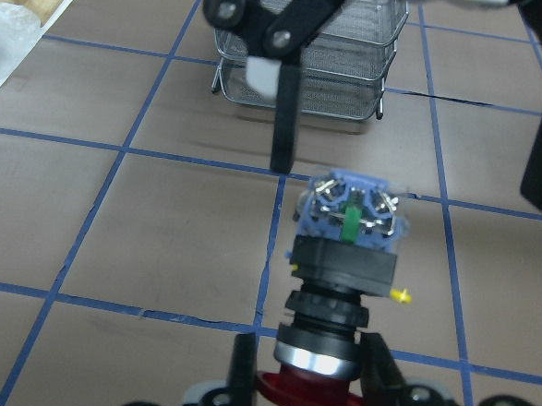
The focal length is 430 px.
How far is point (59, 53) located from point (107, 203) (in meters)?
0.353

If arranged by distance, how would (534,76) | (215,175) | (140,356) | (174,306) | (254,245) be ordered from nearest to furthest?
1. (140,356)
2. (174,306)
3. (254,245)
4. (215,175)
5. (534,76)

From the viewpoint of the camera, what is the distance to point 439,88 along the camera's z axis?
78.6 centimetres

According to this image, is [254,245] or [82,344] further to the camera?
[254,245]

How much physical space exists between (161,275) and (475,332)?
1.256ft

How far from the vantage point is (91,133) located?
65.0 cm

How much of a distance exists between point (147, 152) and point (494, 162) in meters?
0.542

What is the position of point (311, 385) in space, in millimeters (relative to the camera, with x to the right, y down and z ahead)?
(12, 56, 131)

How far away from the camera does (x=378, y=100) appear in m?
0.703

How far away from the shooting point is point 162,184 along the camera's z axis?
1.981 ft

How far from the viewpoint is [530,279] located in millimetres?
557

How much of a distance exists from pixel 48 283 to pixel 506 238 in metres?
0.598

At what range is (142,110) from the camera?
689mm

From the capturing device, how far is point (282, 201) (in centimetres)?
60.1

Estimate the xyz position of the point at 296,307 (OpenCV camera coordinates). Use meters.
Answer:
(0.008, 0.034, 0.140)

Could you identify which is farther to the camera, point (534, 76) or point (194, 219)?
point (534, 76)

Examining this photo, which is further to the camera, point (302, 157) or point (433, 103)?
point (433, 103)

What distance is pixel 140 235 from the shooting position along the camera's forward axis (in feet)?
1.808

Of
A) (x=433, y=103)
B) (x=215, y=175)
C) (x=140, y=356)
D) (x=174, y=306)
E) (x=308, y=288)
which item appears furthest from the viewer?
(x=433, y=103)

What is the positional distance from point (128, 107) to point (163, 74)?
99 mm

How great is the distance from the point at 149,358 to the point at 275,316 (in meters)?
0.147

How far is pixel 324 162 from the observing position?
2.140ft

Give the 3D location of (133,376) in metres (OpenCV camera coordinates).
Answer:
(-0.144, 0.183, 0.449)
